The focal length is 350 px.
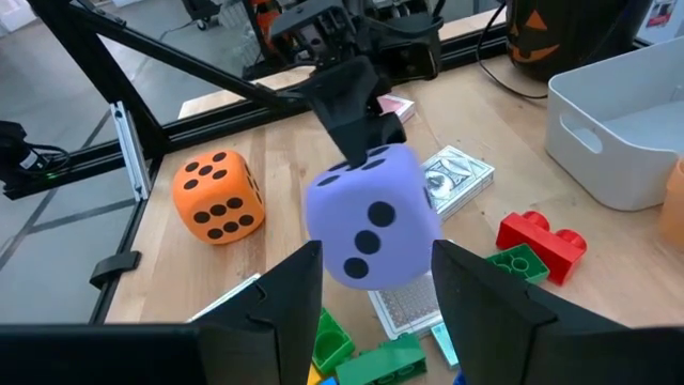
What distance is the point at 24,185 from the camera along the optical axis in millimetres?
583

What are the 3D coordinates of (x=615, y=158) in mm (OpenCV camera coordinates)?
(237, -31, 298)

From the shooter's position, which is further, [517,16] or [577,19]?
[517,16]

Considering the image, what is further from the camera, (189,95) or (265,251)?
(189,95)

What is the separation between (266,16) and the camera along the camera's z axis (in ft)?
7.673

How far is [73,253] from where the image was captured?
70.36 inches

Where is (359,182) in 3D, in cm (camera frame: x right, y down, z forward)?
(0.9, -0.7, 20.7)

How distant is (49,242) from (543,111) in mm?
2423

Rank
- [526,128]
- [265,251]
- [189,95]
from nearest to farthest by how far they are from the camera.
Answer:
[265,251], [526,128], [189,95]

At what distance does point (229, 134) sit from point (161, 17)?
458.3 cm

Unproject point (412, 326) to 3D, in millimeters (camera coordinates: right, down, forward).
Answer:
(54, 104, 271)

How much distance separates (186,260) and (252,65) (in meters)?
2.545

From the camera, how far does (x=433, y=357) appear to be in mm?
268

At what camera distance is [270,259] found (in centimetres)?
37.7

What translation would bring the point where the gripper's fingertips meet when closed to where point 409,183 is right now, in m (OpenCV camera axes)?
(0.029, -0.025, 0.098)

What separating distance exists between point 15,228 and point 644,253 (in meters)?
2.886

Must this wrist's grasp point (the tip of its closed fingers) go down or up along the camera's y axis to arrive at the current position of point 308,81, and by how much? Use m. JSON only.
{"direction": "up", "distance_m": 0.105}

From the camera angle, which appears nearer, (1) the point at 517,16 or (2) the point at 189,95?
(1) the point at 517,16

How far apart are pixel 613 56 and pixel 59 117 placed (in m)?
3.835

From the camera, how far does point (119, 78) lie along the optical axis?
1.628ft

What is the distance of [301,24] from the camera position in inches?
9.10

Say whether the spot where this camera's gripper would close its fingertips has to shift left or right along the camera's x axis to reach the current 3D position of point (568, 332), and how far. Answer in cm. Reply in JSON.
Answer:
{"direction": "right", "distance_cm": 2.5}

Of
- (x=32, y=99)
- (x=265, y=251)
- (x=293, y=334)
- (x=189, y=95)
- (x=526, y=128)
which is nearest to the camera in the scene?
(x=293, y=334)

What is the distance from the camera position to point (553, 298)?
67 mm

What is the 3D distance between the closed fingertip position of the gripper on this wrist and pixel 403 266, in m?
0.113

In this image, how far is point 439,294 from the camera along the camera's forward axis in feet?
0.320

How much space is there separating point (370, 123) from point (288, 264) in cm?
24.3
